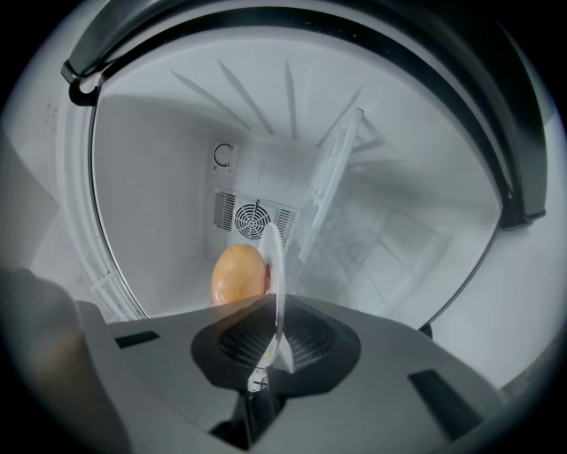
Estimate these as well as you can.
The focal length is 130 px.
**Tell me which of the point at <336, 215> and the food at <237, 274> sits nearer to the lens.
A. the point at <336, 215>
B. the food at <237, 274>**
B. the food at <237, 274>

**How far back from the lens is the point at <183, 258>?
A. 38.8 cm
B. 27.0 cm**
B. 27.0 cm

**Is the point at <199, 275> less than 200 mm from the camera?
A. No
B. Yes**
A. No

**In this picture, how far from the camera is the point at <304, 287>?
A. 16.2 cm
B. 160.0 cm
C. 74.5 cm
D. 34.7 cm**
D. 34.7 cm

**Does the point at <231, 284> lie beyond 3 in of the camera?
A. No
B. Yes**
B. Yes

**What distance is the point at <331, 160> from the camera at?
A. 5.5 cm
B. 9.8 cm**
B. 9.8 cm

